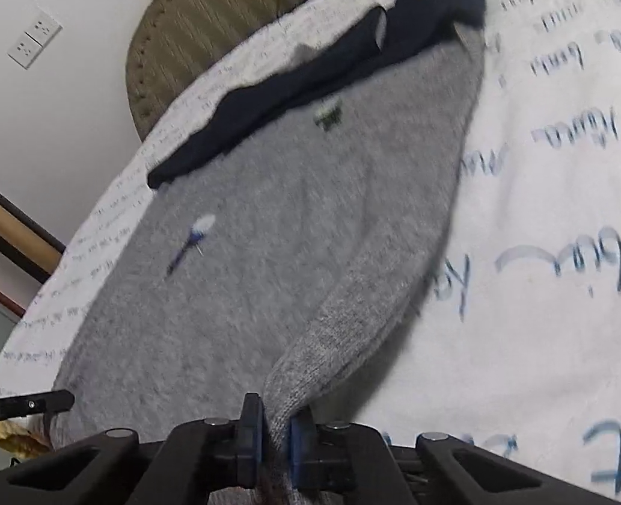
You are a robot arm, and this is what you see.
At what distance from the camera does pixel 341,216 appear?
24.6 cm.
What is the Euclidean distance between pixel 166,311 and pixel 256,5?
125.0 cm.
Tell me the distance between the camera and pixel 103,353.
35.2 cm.
